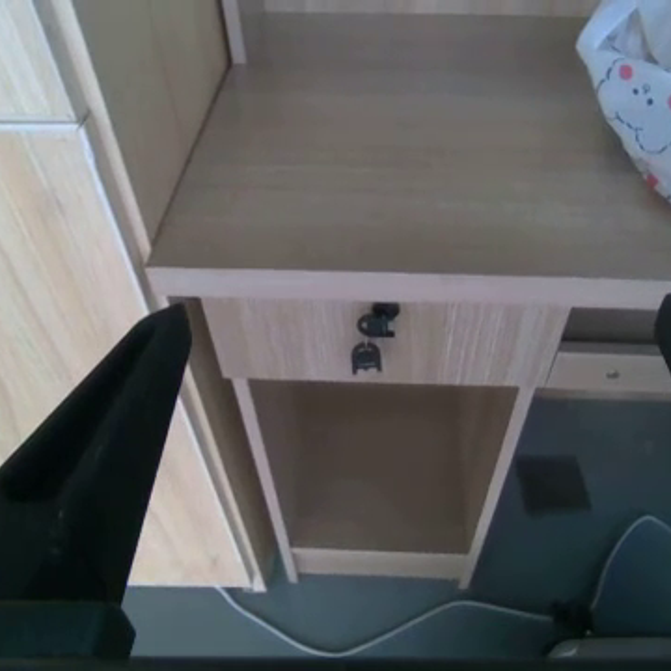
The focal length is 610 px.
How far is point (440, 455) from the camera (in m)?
0.998
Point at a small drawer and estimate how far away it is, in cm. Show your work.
Pixel: (465, 343)
Endpoints: (212, 339), (555, 346)
Span in pixels = √((555 − 212)² + (346 − 339)²) = 343 px
True span ≈ 29.1 cm
Distance = focal length × true span / span in pixels = 610 × 29.1 / 343 = 51.8 cm
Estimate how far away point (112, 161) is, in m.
0.400
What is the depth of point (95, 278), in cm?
45.6
